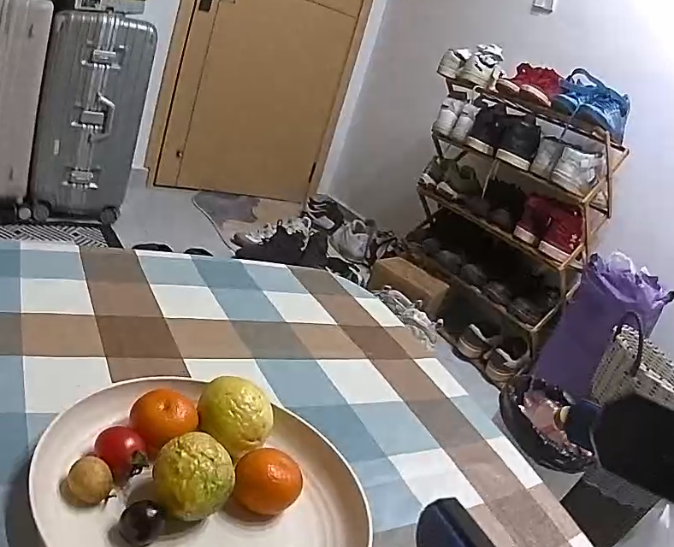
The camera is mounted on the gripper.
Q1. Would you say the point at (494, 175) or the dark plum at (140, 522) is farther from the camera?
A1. The point at (494, 175) is the farther one.

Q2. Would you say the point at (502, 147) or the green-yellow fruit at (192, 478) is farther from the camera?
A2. The point at (502, 147) is the farther one.

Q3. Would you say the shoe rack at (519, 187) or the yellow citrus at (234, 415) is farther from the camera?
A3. The shoe rack is the farther one.

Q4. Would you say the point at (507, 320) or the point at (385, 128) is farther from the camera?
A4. The point at (385, 128) is the farther one.

